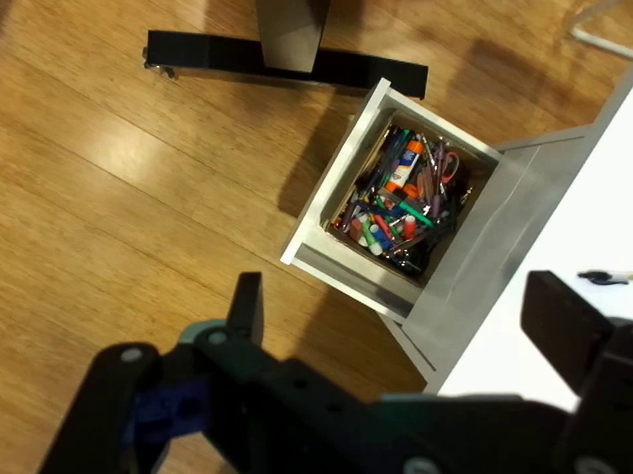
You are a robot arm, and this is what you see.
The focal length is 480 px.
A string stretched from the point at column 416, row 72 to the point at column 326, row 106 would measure 22.3 centimeters.
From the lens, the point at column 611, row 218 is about 52.0 centimeters away.
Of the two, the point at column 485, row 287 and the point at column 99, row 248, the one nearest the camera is the point at column 485, row 287.
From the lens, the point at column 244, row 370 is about 10.1 centimeters away.
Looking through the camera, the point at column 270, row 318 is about 122.4 centimeters away.
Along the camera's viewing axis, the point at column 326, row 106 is 117.9 centimeters out.
